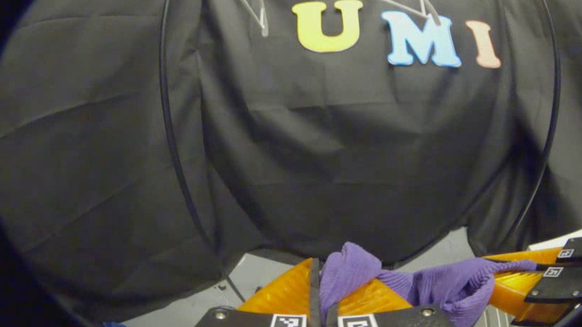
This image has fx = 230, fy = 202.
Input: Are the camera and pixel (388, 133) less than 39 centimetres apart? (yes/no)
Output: No.
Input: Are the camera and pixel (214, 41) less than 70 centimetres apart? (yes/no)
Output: No.
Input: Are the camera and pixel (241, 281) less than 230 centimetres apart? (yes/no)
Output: Yes.
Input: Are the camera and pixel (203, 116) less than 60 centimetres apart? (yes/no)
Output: No.
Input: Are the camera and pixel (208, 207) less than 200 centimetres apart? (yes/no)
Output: Yes.
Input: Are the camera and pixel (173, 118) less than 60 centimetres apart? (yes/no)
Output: No.
